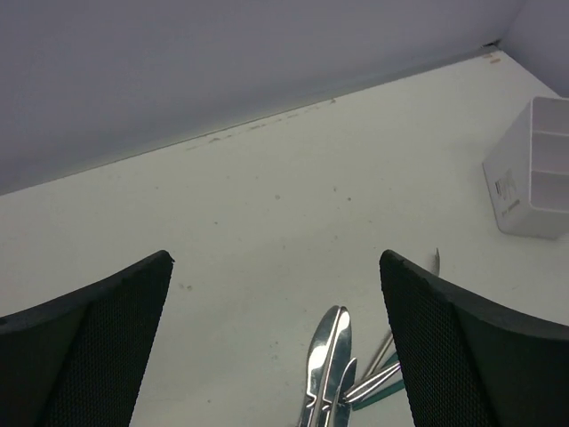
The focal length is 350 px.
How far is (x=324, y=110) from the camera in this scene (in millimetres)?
624

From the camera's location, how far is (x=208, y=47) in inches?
19.44

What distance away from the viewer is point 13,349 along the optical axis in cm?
6.5

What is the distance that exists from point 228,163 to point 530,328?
0.513 m

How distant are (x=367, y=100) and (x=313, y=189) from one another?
23.9 centimetres

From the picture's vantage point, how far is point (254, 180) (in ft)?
1.752

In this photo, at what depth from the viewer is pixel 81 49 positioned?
420mm

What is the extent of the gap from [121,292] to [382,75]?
2.314 feet

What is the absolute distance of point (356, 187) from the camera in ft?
1.770

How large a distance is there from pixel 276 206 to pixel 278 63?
0.810 ft

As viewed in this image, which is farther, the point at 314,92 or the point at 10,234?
the point at 314,92

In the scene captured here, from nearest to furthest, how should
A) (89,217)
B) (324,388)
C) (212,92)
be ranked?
1. (324,388)
2. (89,217)
3. (212,92)

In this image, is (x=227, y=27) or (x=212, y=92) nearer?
(x=227, y=27)

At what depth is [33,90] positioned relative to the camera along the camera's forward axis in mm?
433

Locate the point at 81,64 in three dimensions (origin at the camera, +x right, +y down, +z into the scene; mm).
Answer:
(-265, -192, 434)

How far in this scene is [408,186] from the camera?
1.797ft

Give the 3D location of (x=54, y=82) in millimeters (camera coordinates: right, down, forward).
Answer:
(-301, -171, 437)

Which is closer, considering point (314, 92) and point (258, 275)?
point (258, 275)

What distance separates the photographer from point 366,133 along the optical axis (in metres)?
0.602

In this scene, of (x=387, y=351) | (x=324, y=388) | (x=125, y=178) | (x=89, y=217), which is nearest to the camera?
(x=324, y=388)

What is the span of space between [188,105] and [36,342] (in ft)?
1.779

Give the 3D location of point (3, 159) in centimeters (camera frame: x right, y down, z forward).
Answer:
(-41.1, -8.1, 49.0)

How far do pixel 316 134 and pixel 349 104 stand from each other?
0.104m
